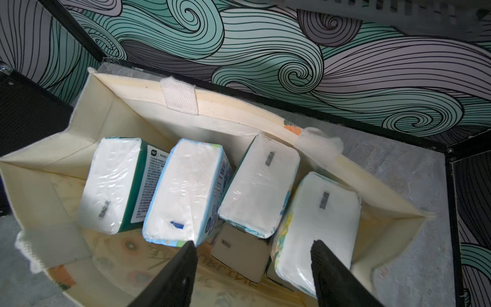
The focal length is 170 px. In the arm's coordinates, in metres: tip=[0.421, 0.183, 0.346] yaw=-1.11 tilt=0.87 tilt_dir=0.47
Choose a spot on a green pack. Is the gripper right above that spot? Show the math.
Green pack: at (114, 186)
Where the gripper would land: (251, 243)
Error right in the picture ≈ -0.141 m
Error up in the picture ≈ 0.047 m
Picture right, in the arm's axes = (cos(yaw), sin(yaw)) = (cos(-1.11), sin(-1.11)) = (0.445, -0.896)
Picture up, in the arm's axes = (-sin(yaw), cos(yaw)) = (0.896, 0.445)
Move = error right × picture right + error up × picture up = -0.141 × (0.445, -0.896) + 0.047 × (0.896, 0.445) = (-0.021, 0.147) m
New position = tip + move = (0.421, 0.183) + (-0.021, 0.147) = (0.400, 0.330) m
Length of the move = √((-0.021)² + 0.147²) = 0.148 m
Lined up (within 0.02 m)? 0.148 ≥ 0.02, so no
